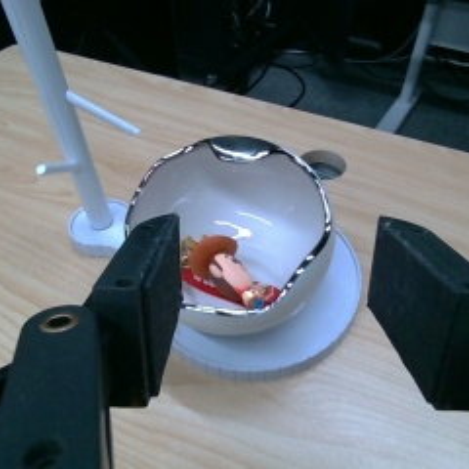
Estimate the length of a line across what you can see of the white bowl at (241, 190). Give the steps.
True size: about 13.2 cm
Edges: (187, 147), (290, 316)
Size in pixels = sqrt((290 - 187)^2 + (316 - 147)^2) = 198 px
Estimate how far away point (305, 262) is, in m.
0.243
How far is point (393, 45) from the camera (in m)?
1.884
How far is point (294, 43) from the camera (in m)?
1.921
